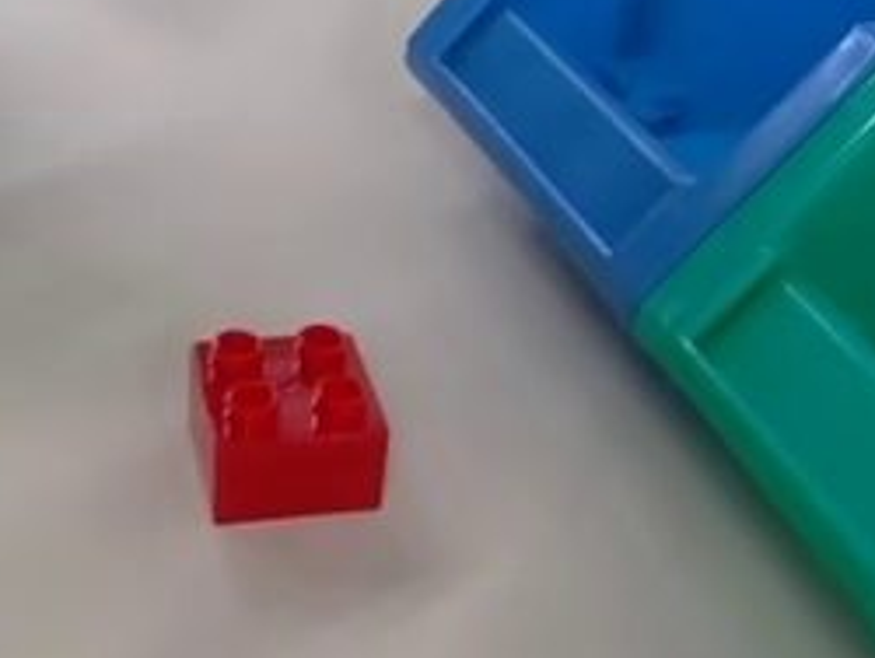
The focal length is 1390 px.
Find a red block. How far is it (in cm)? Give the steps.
Location: (292, 432)
Opposite edges: (192, 430), (380, 412)
Size in pixels = √((380 - 192)² + (430 - 412)²) = 189 px
True size ≈ 3.4 cm
Depth = focal length × true size / size in pixels = 1390 × 3.4 / 189 = 25.0 cm
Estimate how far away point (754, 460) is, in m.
0.240
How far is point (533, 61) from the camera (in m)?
0.312
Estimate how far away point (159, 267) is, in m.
0.314
